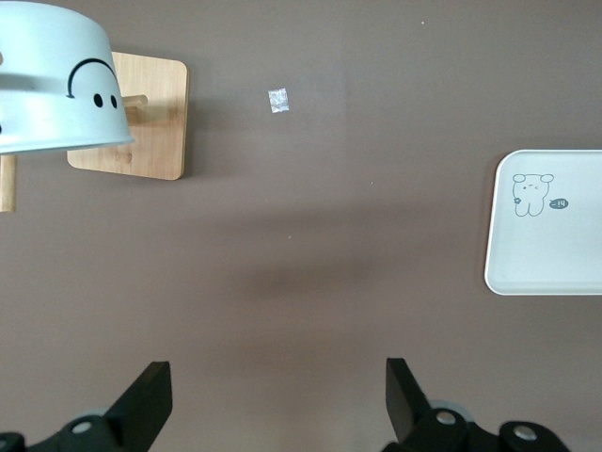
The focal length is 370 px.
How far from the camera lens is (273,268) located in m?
0.559

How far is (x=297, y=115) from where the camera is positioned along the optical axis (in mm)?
509

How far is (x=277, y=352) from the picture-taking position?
591 millimetres

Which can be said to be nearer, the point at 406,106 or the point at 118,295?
the point at 406,106

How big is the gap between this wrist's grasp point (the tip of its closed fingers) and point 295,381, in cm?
47.8

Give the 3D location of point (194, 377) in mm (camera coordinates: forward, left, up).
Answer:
(601, 182, -244)

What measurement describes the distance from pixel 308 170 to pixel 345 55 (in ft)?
0.537

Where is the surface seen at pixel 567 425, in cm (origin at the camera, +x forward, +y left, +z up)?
(62.3, -45.4, -33.6)

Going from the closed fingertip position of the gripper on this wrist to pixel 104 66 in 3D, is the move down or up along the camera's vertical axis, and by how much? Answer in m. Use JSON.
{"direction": "up", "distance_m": 0.179}

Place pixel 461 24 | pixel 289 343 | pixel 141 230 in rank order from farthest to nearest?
pixel 289 343 → pixel 141 230 → pixel 461 24

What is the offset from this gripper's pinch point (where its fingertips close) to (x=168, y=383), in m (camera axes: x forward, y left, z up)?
(-0.012, 0.046, -0.002)

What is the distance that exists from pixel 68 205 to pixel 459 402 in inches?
27.58

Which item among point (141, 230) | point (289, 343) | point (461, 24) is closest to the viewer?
point (461, 24)

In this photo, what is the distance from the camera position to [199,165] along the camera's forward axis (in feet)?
1.719

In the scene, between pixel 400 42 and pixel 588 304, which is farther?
pixel 588 304

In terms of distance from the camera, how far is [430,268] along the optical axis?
0.559 m

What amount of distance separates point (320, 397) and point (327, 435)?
7.7 centimetres

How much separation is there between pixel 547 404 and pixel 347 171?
20.68 inches

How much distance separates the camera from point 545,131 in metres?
0.514

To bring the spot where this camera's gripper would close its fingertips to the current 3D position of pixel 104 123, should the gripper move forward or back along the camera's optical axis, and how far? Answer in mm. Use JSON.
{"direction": "forward", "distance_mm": 92}

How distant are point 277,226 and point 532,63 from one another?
421 millimetres

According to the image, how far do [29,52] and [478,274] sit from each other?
0.582 meters

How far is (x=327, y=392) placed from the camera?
0.607 m

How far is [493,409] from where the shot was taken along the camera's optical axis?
616 mm

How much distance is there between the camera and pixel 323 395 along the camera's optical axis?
609 mm

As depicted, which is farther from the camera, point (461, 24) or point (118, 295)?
point (118, 295)

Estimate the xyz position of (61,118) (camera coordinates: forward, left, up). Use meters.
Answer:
(0.235, 0.158, 0.073)
